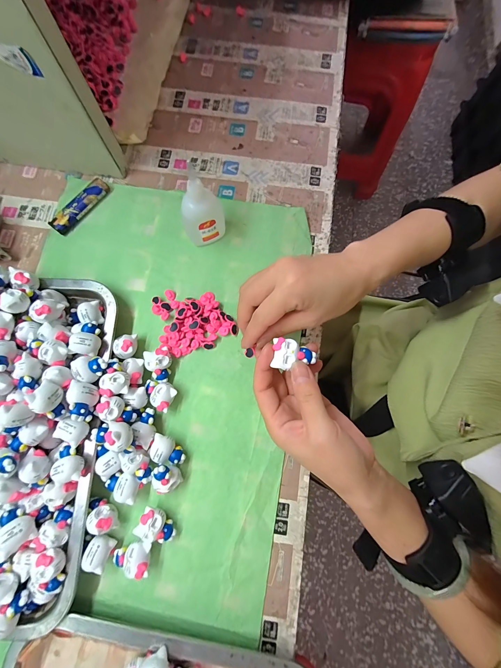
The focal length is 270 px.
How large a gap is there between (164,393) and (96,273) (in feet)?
0.525

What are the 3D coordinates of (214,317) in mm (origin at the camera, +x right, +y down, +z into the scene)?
(-38, -18, 284)

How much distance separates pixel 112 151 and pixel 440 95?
187.6cm

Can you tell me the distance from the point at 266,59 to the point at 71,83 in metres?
0.288

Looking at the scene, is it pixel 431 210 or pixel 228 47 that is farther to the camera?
pixel 228 47

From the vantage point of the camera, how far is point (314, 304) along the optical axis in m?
0.202

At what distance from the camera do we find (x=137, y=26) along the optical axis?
0.367m

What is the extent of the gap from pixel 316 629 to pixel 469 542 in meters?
1.046

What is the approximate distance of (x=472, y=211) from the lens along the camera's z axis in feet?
0.809

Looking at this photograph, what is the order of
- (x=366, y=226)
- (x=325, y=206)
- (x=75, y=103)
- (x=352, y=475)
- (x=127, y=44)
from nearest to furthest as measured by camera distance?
1. (x=352, y=475)
2. (x=75, y=103)
3. (x=325, y=206)
4. (x=127, y=44)
5. (x=366, y=226)

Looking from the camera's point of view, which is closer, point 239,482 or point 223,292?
point 239,482

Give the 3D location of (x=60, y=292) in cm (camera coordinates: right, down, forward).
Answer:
(-20.0, -4.4, 28.0)

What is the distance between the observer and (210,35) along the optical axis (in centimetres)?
38.9

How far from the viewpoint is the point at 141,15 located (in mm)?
371

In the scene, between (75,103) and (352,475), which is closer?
(352,475)

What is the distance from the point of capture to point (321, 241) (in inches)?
12.28

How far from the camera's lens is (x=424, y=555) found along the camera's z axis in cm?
20.5

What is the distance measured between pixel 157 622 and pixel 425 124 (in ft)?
6.478

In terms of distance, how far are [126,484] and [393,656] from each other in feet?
4.176

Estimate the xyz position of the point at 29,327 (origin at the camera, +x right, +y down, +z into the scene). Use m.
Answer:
(-0.209, -0.006, 0.252)

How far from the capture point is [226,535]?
0.817ft

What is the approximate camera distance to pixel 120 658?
9.15 inches

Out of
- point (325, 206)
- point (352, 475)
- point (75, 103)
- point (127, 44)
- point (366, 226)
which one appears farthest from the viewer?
point (366, 226)
